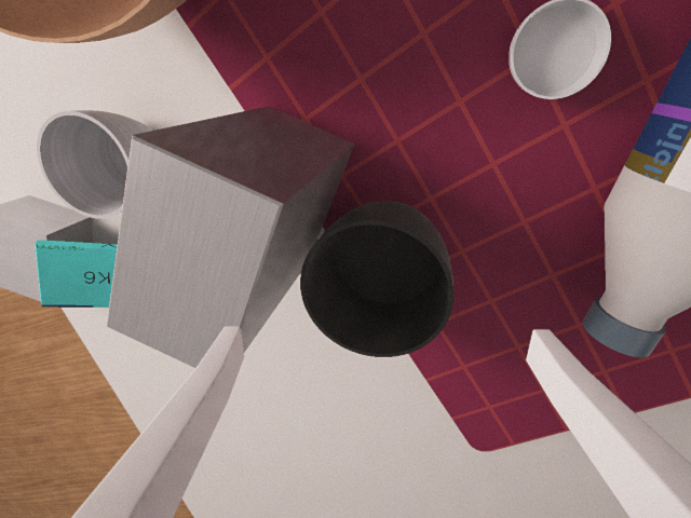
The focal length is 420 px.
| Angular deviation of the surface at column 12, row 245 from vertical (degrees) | 90° |
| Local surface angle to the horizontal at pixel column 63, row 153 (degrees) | 83° |
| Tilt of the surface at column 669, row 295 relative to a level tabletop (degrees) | 26° |
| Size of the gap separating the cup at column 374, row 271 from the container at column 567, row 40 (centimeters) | 7.0 centimeters |
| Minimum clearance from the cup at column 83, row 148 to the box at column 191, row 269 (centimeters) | 4.1 centimeters |
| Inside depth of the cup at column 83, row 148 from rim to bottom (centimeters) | 4.0 centimeters |
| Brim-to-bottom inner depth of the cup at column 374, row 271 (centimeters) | 4.4 centimeters |
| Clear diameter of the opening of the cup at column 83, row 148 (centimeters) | 5.0 centimeters |
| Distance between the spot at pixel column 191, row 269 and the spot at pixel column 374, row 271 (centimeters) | 12.1 centimeters |
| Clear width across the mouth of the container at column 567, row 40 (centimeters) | 3.5 centimeters |
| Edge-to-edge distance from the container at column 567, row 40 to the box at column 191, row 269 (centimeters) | 7.8 centimeters |
